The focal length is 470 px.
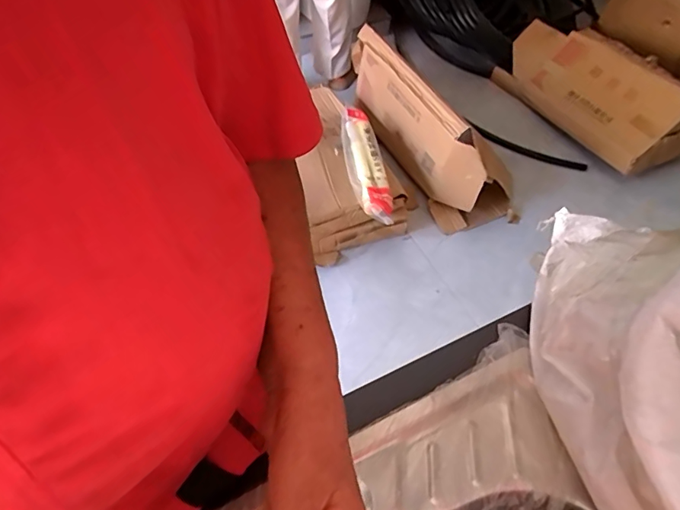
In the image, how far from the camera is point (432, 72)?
252.2cm

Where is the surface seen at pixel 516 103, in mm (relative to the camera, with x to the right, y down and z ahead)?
(820, -703, 2210)

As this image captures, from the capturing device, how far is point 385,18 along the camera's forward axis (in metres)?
2.556

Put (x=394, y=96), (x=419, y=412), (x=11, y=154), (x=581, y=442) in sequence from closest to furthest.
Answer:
1. (x=11, y=154)
2. (x=581, y=442)
3. (x=419, y=412)
4. (x=394, y=96)

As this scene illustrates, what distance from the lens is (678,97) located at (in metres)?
1.732

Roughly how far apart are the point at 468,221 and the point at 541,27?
1129mm

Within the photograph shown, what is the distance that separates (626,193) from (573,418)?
1.774 m

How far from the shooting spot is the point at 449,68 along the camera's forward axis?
243.2 cm

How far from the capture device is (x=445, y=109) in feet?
5.215

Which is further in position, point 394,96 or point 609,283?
point 394,96

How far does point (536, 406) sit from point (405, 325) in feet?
3.469

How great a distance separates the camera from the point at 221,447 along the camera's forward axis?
1.111 ft

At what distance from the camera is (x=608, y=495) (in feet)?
1.158

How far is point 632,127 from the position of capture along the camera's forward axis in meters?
1.882

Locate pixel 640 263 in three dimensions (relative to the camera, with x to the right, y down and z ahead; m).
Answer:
(0.238, 0.007, 0.379)

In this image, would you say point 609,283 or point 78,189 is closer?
point 78,189

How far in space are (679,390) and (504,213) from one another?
1.530m

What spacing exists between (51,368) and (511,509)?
367mm

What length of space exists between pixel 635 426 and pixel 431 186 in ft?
4.988

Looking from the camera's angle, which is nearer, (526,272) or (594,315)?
(594,315)

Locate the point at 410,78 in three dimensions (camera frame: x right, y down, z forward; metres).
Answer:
(0.252, -0.638, 1.705)

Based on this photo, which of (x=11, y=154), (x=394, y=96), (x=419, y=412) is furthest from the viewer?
(x=394, y=96)

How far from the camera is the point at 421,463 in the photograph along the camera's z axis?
39.9 cm
